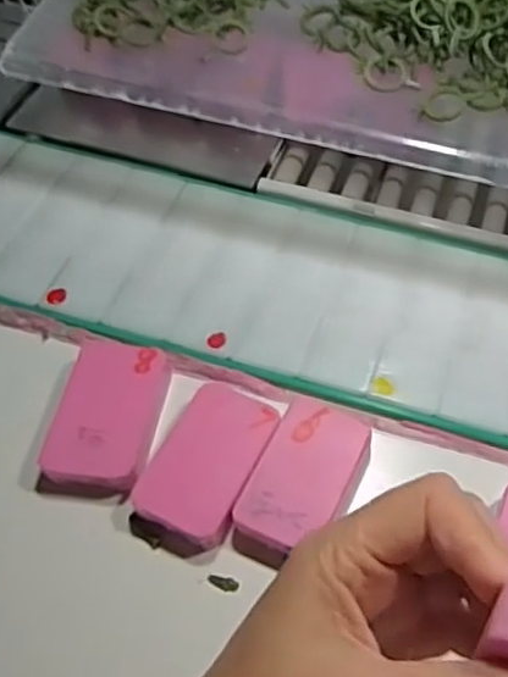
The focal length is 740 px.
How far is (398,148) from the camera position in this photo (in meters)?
0.364

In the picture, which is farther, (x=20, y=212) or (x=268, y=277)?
(x=20, y=212)

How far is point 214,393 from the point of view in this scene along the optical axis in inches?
15.22

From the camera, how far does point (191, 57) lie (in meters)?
0.405

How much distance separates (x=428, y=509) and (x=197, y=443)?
17.2cm

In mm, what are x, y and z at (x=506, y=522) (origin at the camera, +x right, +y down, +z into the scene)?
(117, 85, 334)

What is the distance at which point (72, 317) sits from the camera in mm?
438

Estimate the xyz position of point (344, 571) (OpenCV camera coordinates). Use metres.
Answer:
(0.029, 0.069, 0.225)

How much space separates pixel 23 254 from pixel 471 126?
26.7 centimetres

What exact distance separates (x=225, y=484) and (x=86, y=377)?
0.303 ft

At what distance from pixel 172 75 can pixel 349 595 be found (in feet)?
0.947

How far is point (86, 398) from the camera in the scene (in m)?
0.392

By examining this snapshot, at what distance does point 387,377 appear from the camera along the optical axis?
1.291 feet

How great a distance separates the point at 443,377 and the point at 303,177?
0.173 m

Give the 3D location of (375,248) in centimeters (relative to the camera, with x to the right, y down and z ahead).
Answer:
(7.5, -5.5, 43.8)

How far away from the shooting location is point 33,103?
0.544 meters

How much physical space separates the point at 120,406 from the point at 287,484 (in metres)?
0.094

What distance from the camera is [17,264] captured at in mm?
457

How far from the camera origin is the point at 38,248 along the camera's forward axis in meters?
0.461
